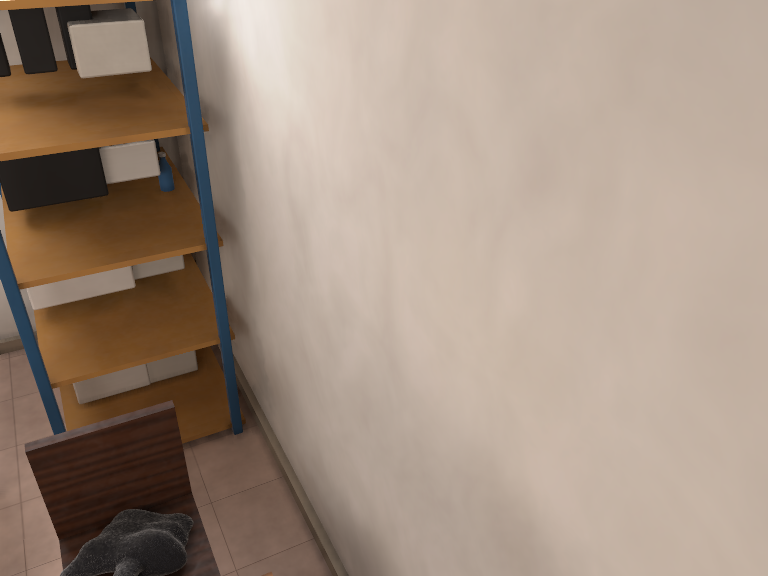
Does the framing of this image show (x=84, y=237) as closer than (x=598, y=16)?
No

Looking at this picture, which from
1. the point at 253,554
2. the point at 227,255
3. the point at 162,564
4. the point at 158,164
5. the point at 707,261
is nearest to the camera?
the point at 707,261

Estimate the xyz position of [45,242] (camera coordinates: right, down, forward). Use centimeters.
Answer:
(-147.9, -19.9, 293.5)

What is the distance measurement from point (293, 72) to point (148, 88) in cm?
140.3

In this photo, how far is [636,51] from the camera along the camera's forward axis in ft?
2.795

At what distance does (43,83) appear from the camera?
3.113 m

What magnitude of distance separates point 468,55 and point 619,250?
0.454m

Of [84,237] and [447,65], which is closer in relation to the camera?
[447,65]

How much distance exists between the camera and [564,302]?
1.100 metres

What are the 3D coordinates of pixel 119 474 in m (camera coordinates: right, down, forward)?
(-0.946, 0.667, 2.404)

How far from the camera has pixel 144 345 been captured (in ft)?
10.424

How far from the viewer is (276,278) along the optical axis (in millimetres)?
2701

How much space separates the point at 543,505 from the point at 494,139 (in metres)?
0.704

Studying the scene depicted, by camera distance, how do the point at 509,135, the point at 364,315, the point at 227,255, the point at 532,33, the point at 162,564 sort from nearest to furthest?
the point at 532,33 < the point at 509,135 < the point at 364,315 < the point at 162,564 < the point at 227,255

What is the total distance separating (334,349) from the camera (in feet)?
7.369

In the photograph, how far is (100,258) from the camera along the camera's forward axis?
2.830 metres

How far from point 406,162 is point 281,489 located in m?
2.251

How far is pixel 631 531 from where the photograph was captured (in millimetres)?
1086

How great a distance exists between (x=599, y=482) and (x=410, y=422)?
2.418ft

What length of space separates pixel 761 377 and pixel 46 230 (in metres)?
2.995

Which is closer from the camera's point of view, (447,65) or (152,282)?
(447,65)

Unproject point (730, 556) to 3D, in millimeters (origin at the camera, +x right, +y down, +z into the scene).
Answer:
(470, 364, 911)

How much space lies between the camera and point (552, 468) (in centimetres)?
124.7
